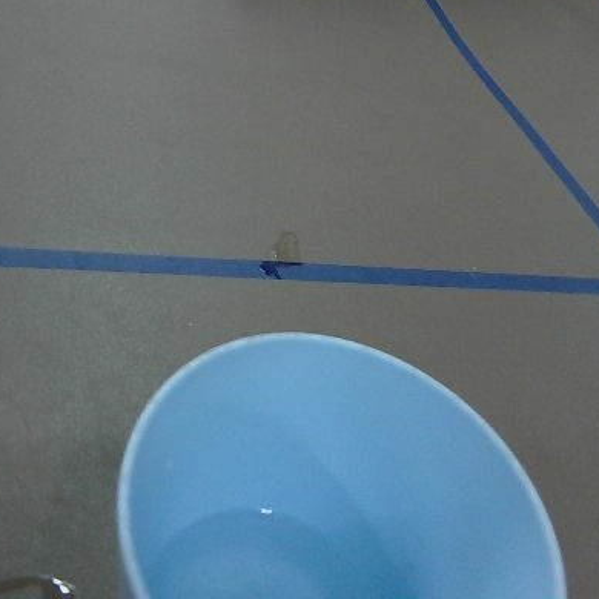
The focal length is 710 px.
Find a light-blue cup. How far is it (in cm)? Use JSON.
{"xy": [300, 467], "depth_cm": 16.9}
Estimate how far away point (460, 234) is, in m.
0.334
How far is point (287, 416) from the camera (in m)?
0.159
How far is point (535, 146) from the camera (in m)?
0.417
